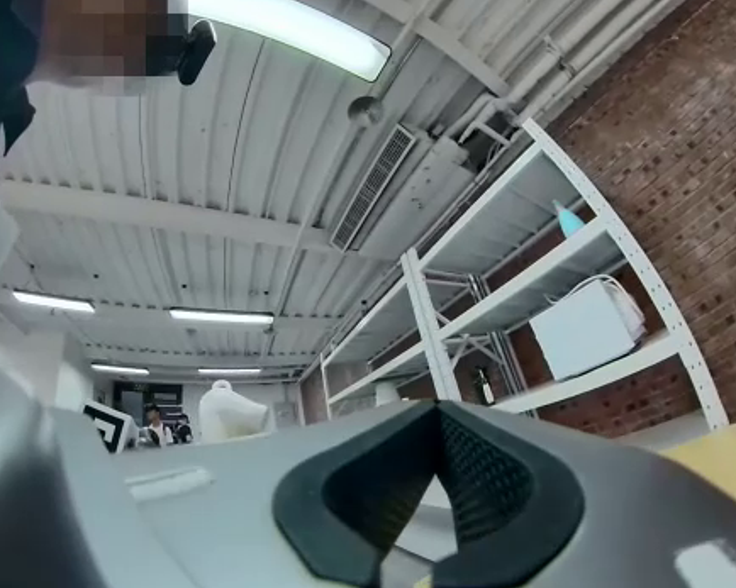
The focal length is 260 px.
Which one is deeper in the image, the point at (360, 329) or the point at (368, 358)? The point at (368, 358) is further.
In this picture, how far from the camera is the point at (565, 343), in m? 0.66m or so.
Range to the point at (377, 341), in m? Approximately 2.51m.
Tell me how far into the scene the point at (499, 70) sits, measured from the camera. Measure in m. I'd say 1.20m.
How far away from the viewer does the point at (657, 266) sit, in m? Looks like 0.71m.
How far would I have to move to get from the point at (657, 266) to the point at (368, 358) in a straight line, in m? 2.87m or so.
